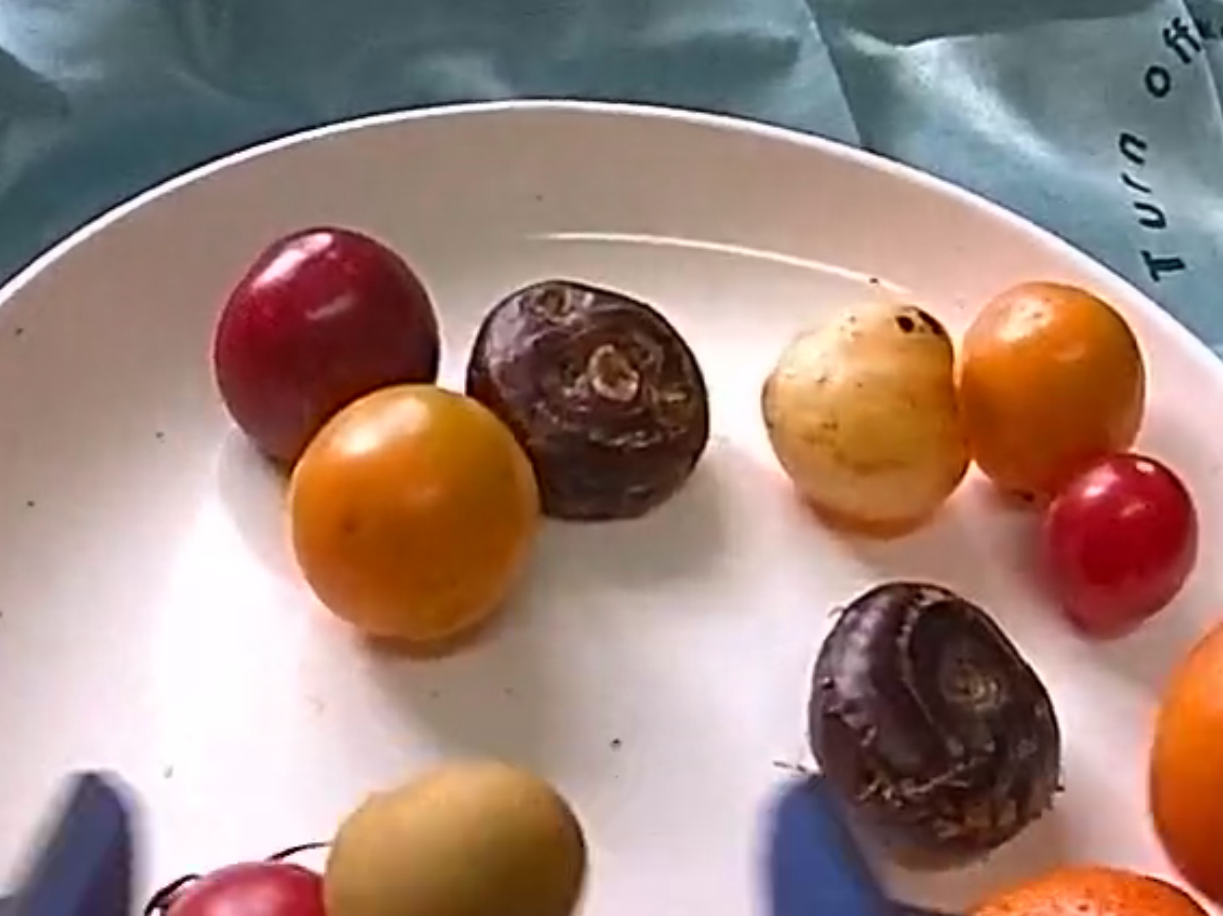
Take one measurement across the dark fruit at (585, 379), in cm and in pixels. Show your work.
Real size ≈ 4.4 cm
Edge pixels: (527, 288), (663, 502)
Apparent size = √((663 - 527)² + (502 - 288)²) = 254 px
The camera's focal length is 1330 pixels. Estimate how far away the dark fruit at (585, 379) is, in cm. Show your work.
Depth = focal length · real size / apparent size = 1330 · 4.4 / 254 = 23.0 cm
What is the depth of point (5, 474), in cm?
20.9
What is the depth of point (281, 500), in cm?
23.0
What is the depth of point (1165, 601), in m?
0.208
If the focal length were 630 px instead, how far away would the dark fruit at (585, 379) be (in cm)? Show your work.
Depth = focal length · real size / apparent size = 630 · 4.4 / 254 = 10.9 cm
